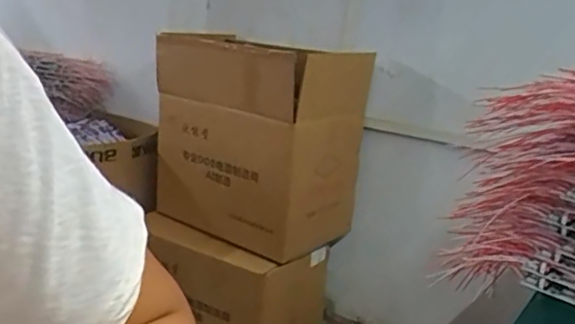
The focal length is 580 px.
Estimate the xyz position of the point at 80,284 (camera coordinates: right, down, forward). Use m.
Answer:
(-0.102, 0.061, 0.285)

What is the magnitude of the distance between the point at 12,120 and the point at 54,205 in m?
0.045

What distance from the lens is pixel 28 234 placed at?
0.263 metres

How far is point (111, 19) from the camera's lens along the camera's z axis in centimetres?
178.4

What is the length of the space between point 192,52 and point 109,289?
1.337 m

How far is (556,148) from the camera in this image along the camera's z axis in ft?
1.824

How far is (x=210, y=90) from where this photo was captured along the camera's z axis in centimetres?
153.3

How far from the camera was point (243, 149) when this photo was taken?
1.450 m

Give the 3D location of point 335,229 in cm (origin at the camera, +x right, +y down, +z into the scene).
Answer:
(13.3, 18.5, 159.2)

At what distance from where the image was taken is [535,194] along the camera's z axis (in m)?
0.594

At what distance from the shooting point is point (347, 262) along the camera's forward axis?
5.811 feet

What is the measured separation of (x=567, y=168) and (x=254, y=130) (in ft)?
3.118

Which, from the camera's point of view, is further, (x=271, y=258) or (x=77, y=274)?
(x=271, y=258)

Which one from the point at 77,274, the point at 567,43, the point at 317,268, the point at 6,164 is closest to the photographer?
the point at 6,164

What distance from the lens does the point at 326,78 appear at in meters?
1.323

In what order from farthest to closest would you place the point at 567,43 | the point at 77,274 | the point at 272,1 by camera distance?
the point at 272,1 → the point at 567,43 → the point at 77,274

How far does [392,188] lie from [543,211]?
865 mm

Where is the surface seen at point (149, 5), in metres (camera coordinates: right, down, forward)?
(-0.423, -0.478, 1.766)

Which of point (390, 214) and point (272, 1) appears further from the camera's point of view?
point (272, 1)

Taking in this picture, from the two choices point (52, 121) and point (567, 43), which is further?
point (567, 43)

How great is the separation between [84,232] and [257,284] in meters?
1.221

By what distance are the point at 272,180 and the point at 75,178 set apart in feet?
3.670

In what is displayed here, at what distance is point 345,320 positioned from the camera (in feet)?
5.521
